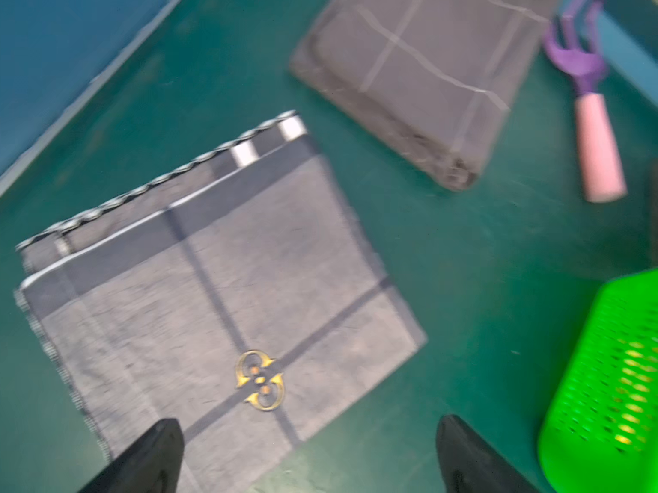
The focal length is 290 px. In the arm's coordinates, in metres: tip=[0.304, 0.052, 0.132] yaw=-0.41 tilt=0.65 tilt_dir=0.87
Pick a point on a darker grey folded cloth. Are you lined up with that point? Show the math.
Darker grey folded cloth: at (421, 77)
Going straight down, the gripper lands at: (279, 341)
Offset right in the picture ≈ 0.118 m
Offset up in the picture ≈ 0.203 m
Picture right, in the arm's axes = (cos(yaw), sin(yaw)) = (cos(-0.41), sin(-0.41)) = (0.917, -0.399)
Picture up, in the arm's axes = (-sin(yaw), cos(yaw)) = (0.399, 0.917)
Move = offset right · picture right + offset up · picture up = 0.118 · (0.917, -0.399) + 0.203 · (0.399, 0.917) = (0.189, 0.139) m
Goal = tip + move = (0.304, 0.052) + (0.189, 0.139) = (0.493, 0.191) m
Distance to move = √(0.189² + 0.139²) = 0.235 m
Lined up (within 0.02 m)? 0.235 ≥ 0.02, so no
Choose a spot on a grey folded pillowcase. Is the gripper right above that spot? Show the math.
Grey folded pillowcase: at (225, 291)
Going straight down, the gripper lands at: (279, 341)
Offset right in the picture ≈ -0.039 m
Offset up in the picture ≈ 0.034 m
Picture right, in the arm's axes = (cos(yaw), sin(yaw)) = (cos(-0.41), sin(-0.41)) = (0.917, -0.399)
Picture up, in the arm's axes = (-sin(yaw), cos(yaw)) = (0.399, 0.917)
Move = offset right · picture right + offset up · picture up = -0.039 · (0.917, -0.399) + 0.034 · (0.399, 0.917) = (-0.022, 0.047) m
Goal = tip + move = (0.304, 0.052) + (-0.022, 0.047) = (0.282, 0.099) m
Distance to move = √((-0.022)² + 0.047²) = 0.052 m
Lined up (within 0.02 m)? 0.052 ≥ 0.02, so no
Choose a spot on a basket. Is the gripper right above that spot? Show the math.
Basket: at (634, 361)
Going straight down, the gripper lands at: (279, 341)
Offset right in the picture ≈ 0.251 m
Offset up in the picture ≈ -0.015 m
Picture right, in the arm's axes = (cos(yaw), sin(yaw)) = (cos(-0.41), sin(-0.41)) = (0.917, -0.399)
Picture up, in the arm's axes = (-sin(yaw), cos(yaw)) = (0.399, 0.917)
Move = offset right · picture right + offset up · picture up = 0.251 · (0.917, -0.399) + (-0.015) · (0.399, 0.917) = (0.224, -0.114) m
Goal = tip + move = (0.304, 0.052) + (0.224, -0.114) = (0.528, -0.062) m
Distance to move = √(0.224² + (-0.114)²) = 0.251 m
Lined up (within 0.02 m)? 0.251 ≥ 0.02, so no
